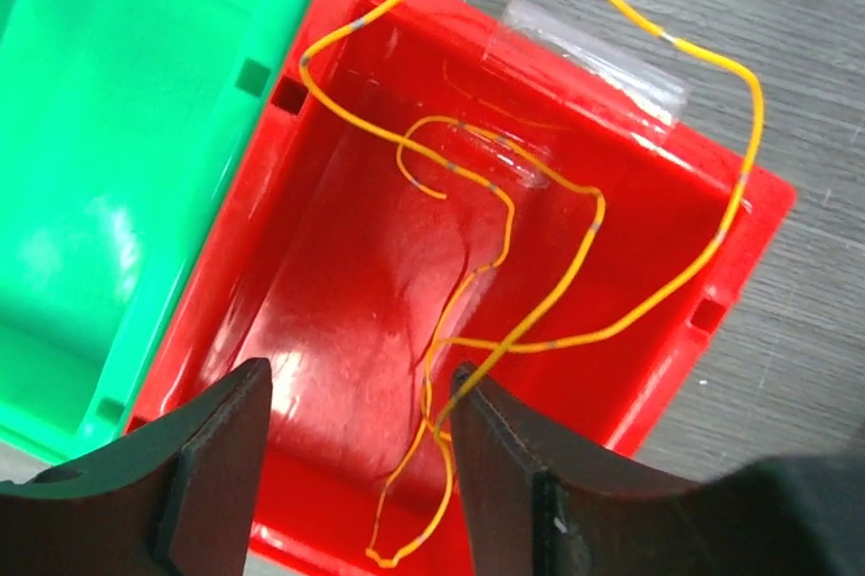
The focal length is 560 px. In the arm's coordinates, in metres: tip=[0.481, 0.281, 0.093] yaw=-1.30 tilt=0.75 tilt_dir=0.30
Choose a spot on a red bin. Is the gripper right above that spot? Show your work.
Red bin: at (338, 256)
Going straight down, the gripper lands at: (363, 329)
Error right in the picture ≈ -0.009 m
Error up in the picture ≈ 0.027 m
Picture right, in the arm's axes = (cos(yaw), sin(yaw)) = (cos(-1.30), sin(-1.30)) = (0.267, -0.964)
Picture up, in the arm's axes = (-sin(yaw), cos(yaw)) = (0.964, 0.267)
Move = error right · picture right + error up · picture up = -0.009 · (0.267, -0.964) + 0.027 · (0.964, 0.267) = (0.024, 0.016) m
Goal = tip + move = (0.481, 0.281) + (0.024, 0.016) = (0.505, 0.297) m
Length of the move = √(0.024² + 0.016²) = 0.029 m
Lined up (within 0.02 m)? 0.029 ≥ 0.02, so no
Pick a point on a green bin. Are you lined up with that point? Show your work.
Green bin: at (43, 107)
Going straight down, the gripper lands at: (363, 329)
Error right in the picture ≈ -0.115 m
Error up in the picture ≈ 0.081 m
Picture right, in the arm's axes = (cos(yaw), sin(yaw)) = (cos(-1.30), sin(-1.30)) = (0.267, -0.964)
Picture up, in the arm's axes = (-sin(yaw), cos(yaw)) = (0.964, 0.267)
Move = error right · picture right + error up · picture up = -0.115 · (0.267, -0.964) + 0.081 · (0.964, 0.267) = (0.047, 0.132) m
Goal = tip + move = (0.481, 0.281) + (0.047, 0.132) = (0.528, 0.413) m
Length of the move = √(0.047² + 0.132²) = 0.140 m
Lined up (within 0.02 m)? 0.140 ≥ 0.02, so no
